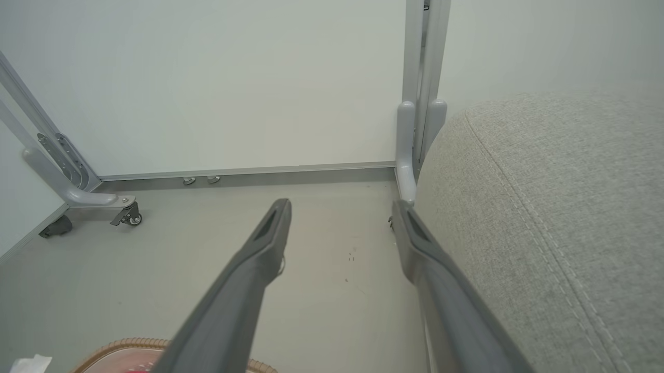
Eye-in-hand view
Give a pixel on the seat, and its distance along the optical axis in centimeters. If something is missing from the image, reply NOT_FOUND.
<544, 207>, 17 centimetres
